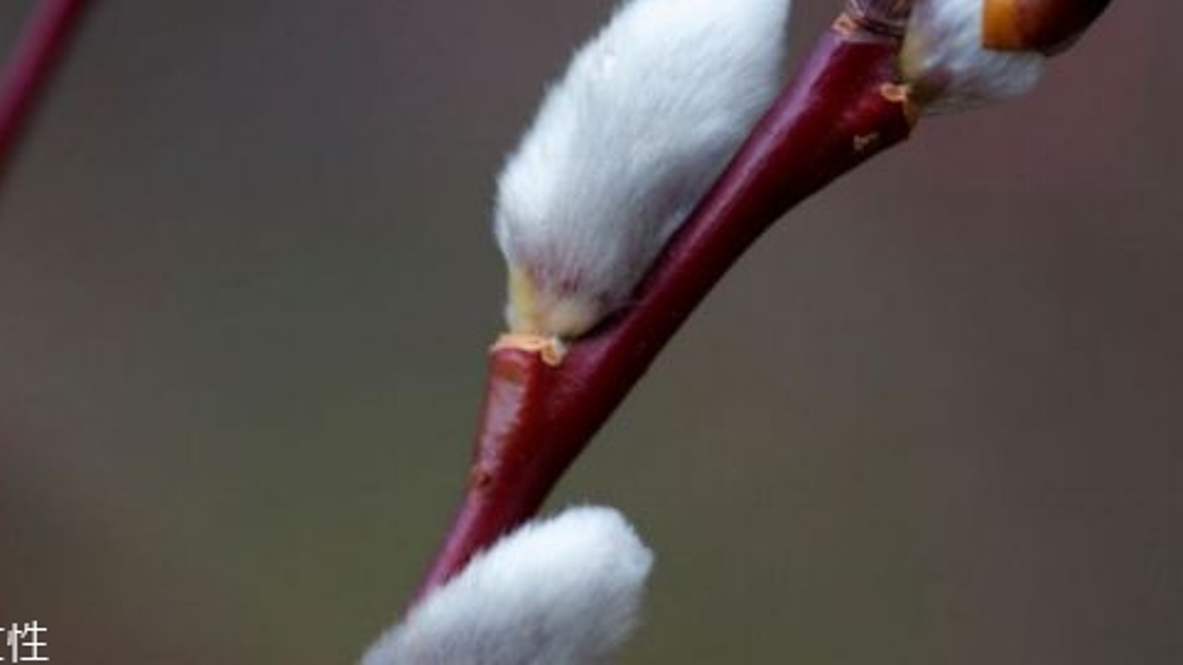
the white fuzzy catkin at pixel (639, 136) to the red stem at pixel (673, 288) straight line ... 0.7 centimeters
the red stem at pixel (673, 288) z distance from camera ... 12.5 centimeters
